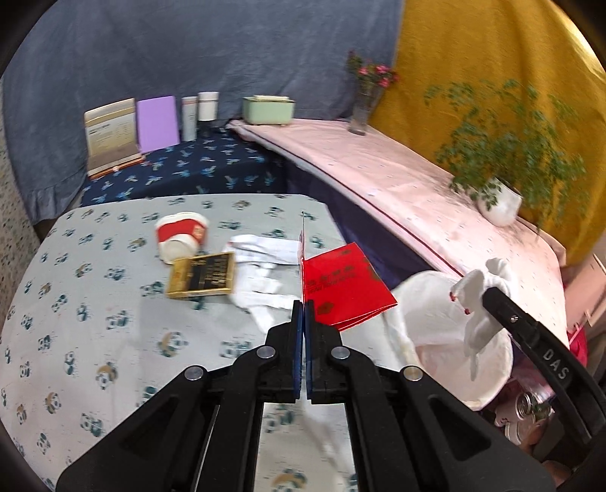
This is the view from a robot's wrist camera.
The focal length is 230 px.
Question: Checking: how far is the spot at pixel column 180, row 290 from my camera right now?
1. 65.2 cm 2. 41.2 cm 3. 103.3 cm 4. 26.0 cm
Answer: 4

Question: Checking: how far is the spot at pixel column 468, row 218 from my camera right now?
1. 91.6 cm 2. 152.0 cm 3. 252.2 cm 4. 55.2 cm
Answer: 4

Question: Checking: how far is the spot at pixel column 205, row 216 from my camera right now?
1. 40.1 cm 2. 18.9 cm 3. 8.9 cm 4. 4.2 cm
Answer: 1

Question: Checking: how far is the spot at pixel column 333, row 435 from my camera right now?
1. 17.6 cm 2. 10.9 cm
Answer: 1

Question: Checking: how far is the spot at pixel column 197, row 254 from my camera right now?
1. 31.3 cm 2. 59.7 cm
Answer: 1

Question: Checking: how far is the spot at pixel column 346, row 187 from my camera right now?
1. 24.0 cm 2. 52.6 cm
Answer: 2

